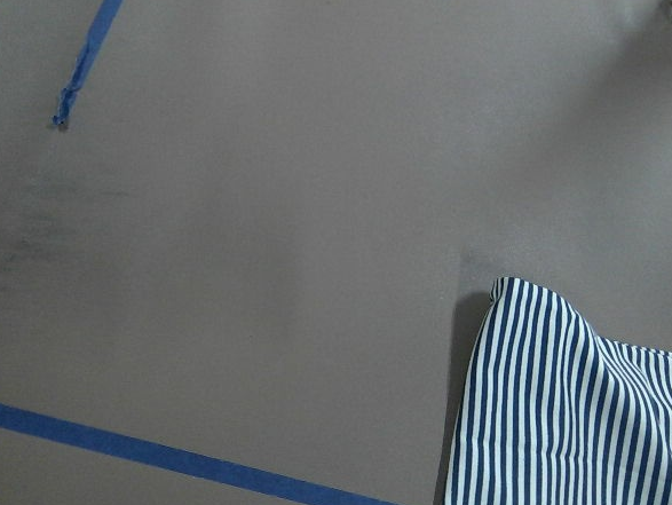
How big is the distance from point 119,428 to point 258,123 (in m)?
0.179

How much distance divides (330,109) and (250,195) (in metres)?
0.075

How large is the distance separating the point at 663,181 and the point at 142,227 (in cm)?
33.4

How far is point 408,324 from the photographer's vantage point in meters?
0.295

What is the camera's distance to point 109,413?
0.825ft

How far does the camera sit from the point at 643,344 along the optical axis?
1.062 feet

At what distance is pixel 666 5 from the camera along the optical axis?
0.401 m

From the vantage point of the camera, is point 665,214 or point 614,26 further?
point 614,26

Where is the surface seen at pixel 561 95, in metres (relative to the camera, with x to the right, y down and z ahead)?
(0.153, -0.106, 0.362)

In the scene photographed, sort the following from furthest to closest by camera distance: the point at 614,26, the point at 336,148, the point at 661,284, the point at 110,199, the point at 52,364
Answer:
1. the point at 614,26
2. the point at 661,284
3. the point at 336,148
4. the point at 110,199
5. the point at 52,364

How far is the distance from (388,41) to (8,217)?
0.244 meters

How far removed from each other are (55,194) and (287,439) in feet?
0.569

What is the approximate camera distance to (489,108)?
0.347 m

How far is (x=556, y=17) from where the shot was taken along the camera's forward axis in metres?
0.381

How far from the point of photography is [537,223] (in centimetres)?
33.0

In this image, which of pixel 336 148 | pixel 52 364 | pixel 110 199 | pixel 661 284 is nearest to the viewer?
pixel 52 364

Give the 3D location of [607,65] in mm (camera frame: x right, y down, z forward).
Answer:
(192, -132, 377)

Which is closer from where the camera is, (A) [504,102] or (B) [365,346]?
(B) [365,346]

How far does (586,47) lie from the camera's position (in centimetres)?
37.8

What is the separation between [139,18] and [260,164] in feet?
0.374

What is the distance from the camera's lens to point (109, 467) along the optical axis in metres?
0.245

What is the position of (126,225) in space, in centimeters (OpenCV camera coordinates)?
(-11.0, -1.4, 27.8)

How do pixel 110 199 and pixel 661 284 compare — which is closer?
pixel 110 199
